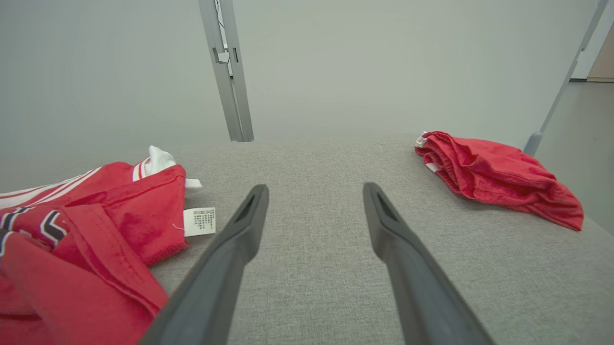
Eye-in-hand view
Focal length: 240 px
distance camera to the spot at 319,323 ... 0.17 m.
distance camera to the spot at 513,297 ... 0.19 m.
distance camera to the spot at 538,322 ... 0.17 m.
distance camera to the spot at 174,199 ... 0.23 m.
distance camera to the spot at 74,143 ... 0.74 m.
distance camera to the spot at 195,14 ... 0.58 m.
